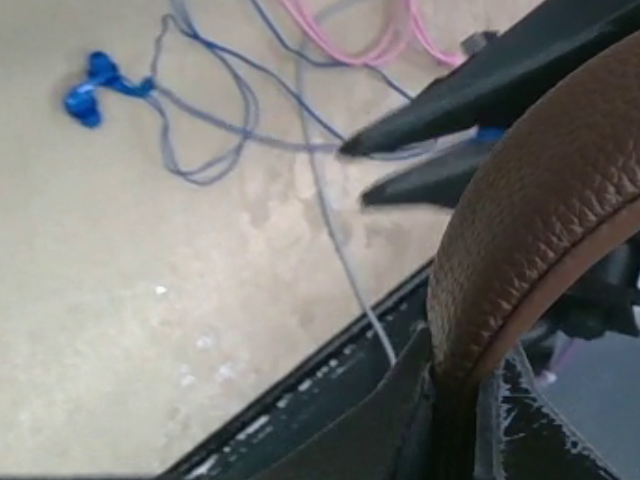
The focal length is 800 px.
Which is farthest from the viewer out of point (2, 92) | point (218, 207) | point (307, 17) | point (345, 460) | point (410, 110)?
point (307, 17)

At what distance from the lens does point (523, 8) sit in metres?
0.70

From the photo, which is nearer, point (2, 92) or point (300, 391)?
point (2, 92)

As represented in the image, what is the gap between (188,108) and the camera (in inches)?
20.37

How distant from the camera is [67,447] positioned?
1.587ft

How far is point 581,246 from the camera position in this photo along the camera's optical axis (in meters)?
0.10

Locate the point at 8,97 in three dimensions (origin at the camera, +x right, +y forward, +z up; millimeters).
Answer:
(-155, 458, 74)

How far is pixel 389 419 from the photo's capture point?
0.317ft

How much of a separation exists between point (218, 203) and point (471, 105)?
0.983 ft

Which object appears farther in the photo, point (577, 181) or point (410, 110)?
point (410, 110)

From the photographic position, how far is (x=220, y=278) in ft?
1.75

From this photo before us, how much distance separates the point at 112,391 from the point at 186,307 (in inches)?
2.45

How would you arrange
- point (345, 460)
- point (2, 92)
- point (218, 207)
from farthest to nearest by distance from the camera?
point (218, 207) → point (2, 92) → point (345, 460)

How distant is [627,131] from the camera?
95mm

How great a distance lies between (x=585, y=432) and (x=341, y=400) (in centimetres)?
30.8

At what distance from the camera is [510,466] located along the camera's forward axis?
8.1cm

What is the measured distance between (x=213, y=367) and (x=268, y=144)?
0.15m

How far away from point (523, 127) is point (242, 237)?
0.43 metres

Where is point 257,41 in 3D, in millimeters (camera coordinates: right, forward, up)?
(-38, 544, 130)

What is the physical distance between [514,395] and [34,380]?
0.41 metres

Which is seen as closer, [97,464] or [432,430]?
[432,430]

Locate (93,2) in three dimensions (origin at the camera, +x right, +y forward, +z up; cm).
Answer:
(-12.1, 48.1, 13.2)

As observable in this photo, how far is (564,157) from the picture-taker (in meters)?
0.10
